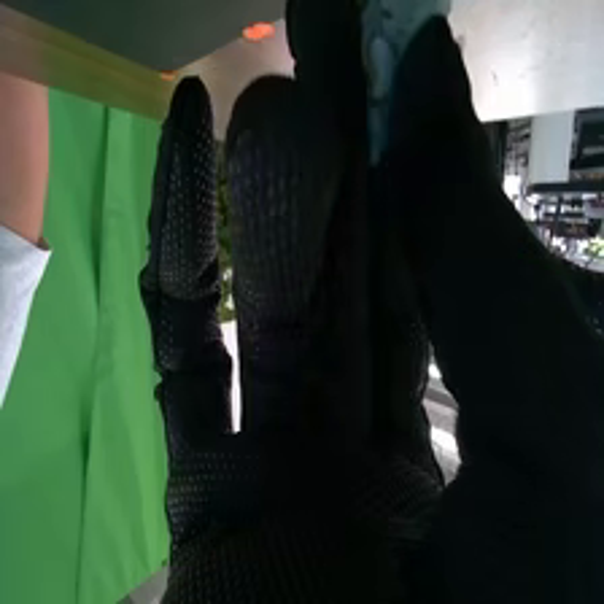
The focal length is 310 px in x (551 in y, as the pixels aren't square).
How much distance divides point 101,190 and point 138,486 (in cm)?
48.4

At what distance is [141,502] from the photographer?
898mm

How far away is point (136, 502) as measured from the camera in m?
0.88

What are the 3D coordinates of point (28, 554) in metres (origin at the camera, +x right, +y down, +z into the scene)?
(-0.642, 0.332, 0.703)

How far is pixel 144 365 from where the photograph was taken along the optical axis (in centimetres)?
85.6

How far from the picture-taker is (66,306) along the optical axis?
0.69 metres

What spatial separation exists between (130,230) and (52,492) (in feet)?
1.31

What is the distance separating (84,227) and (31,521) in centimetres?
40.3

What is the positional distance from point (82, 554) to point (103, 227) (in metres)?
0.48

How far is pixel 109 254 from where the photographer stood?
2.465 ft

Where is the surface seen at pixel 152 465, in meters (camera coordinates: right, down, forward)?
(-0.459, 0.279, 0.909)

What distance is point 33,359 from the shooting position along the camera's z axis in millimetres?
663

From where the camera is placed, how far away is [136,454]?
0.87m

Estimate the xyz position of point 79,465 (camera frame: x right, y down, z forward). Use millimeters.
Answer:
(-573, 236, 766)

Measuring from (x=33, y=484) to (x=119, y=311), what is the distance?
280 mm

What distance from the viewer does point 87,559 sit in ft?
2.61

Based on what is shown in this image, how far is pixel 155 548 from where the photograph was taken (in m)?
0.94

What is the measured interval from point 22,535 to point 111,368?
0.867 feet
